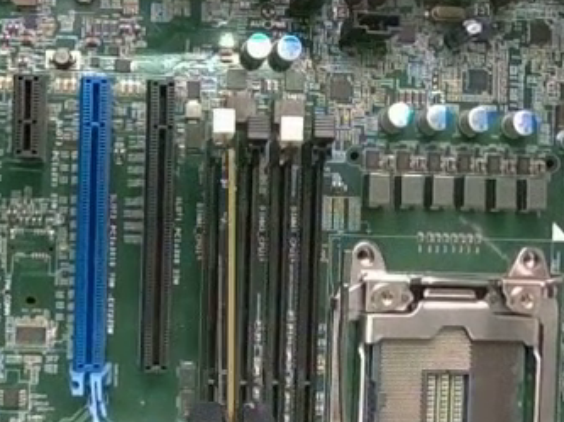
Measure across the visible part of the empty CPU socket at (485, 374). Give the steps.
Actual size ≈ 6.6 cm
Endpoints: (362, 370), (556, 377)
Size in the image = √((556 − 362)² + (377 − 370)²) = 194 px
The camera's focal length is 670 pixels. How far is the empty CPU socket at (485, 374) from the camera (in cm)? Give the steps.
Depth = focal length × actual size / size in the image = 670 × 6.6 / 194 = 22.8 cm
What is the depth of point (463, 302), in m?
0.21
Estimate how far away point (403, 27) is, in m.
0.22
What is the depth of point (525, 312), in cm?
21.5
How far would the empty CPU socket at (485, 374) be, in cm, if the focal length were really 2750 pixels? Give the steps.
Depth = focal length × actual size / size in the image = 2750 × 6.6 / 194 = 93.6 cm
